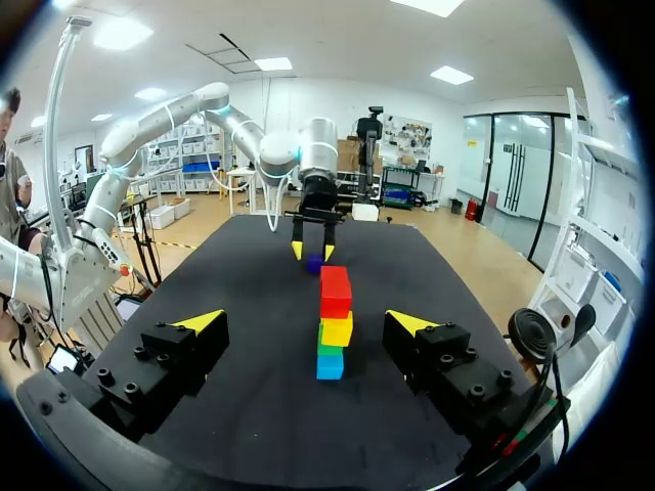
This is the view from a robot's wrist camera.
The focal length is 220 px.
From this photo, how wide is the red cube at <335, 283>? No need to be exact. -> Somewhere near 3 cm.
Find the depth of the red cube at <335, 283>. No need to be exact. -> I'd say 23 cm.
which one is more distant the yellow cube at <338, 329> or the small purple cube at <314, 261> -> The small purple cube is further away.
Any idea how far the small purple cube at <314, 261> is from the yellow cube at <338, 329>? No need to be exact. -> They're about 25 cm apart.
